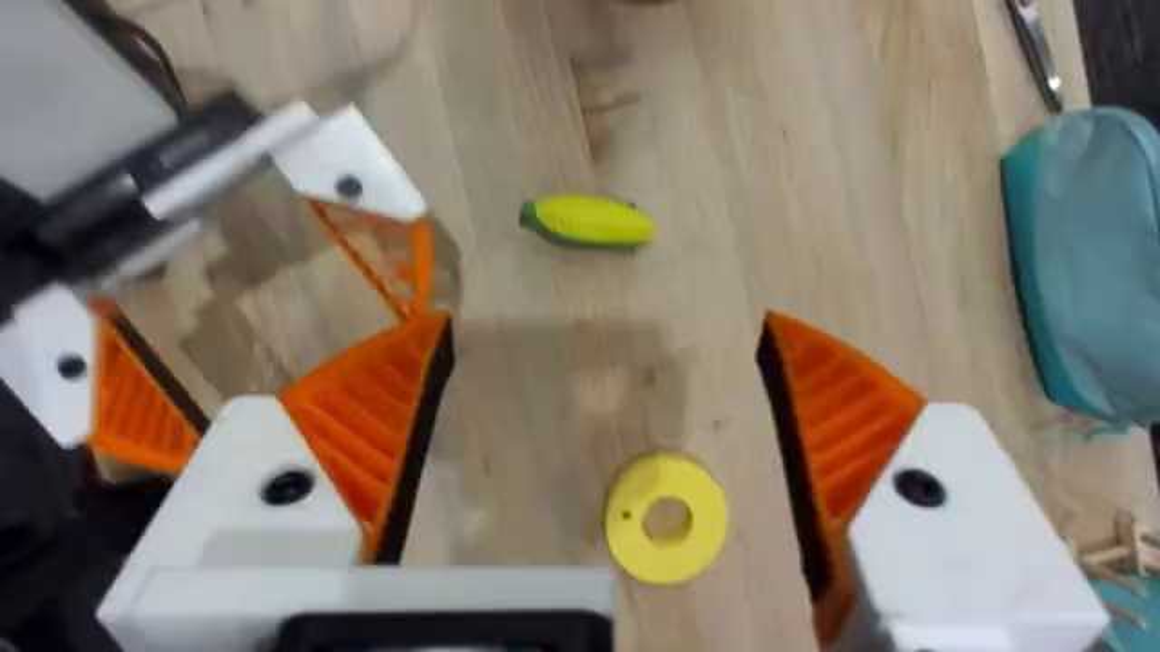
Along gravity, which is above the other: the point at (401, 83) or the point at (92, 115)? The point at (92, 115)
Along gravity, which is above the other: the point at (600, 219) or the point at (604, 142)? The point at (600, 219)
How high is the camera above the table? ~46.7 cm
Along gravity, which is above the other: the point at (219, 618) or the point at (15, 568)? The point at (219, 618)
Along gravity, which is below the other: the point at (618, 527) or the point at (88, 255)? The point at (618, 527)
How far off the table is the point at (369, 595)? ~38.4 cm
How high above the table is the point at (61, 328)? ~17.6 cm
